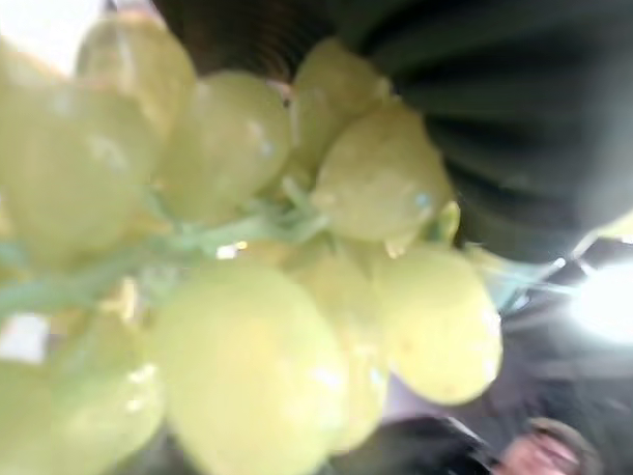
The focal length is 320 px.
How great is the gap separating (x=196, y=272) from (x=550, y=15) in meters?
0.075

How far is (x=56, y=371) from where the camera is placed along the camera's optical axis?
0.233 feet

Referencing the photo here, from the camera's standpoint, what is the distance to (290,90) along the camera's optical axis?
80 millimetres

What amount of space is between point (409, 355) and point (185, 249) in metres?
0.066

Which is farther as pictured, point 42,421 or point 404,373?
point 404,373

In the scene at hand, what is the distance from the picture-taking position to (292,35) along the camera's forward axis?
0.066m

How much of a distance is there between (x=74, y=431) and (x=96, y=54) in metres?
0.080

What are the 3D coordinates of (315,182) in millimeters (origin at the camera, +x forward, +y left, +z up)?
(85, 0, 14)

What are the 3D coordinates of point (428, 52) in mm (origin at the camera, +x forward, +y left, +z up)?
(50, -17, 28)

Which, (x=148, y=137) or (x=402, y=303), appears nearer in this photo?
(x=148, y=137)

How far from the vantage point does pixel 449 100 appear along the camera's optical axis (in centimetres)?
5.5

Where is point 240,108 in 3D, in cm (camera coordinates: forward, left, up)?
(7.4, 1.7, 2.9)

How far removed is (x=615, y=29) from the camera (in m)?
0.038

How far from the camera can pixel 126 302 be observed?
3.04 inches

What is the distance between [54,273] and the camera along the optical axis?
0.228 ft

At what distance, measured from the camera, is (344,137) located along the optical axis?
0.078 m

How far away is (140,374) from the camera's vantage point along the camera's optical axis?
75mm

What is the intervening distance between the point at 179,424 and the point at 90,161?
5.5 centimetres

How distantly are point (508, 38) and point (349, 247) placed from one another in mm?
55

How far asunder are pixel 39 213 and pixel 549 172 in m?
0.093
